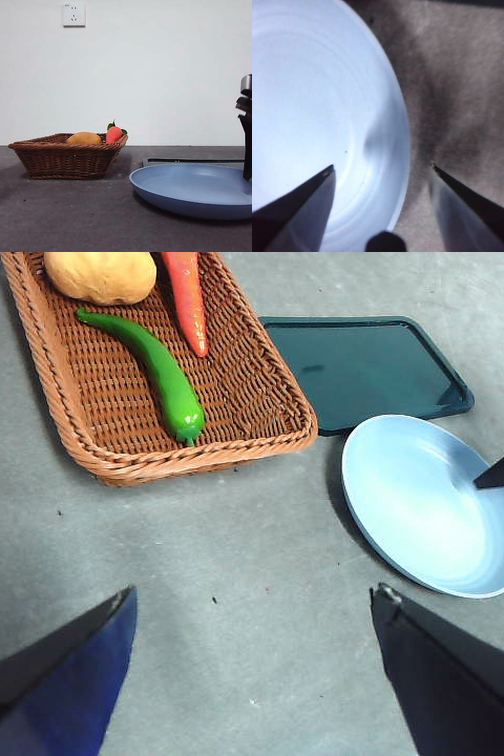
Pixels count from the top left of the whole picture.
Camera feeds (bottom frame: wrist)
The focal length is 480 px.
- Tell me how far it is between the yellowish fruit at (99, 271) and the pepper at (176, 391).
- 12.7 centimetres
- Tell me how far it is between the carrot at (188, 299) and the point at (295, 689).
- 34.5 centimetres
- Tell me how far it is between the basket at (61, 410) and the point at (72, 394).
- 3.0 centimetres
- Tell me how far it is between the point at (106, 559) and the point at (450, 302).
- 67.0 centimetres
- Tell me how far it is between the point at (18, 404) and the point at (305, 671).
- 29.5 centimetres
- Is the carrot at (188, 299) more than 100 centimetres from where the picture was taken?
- no
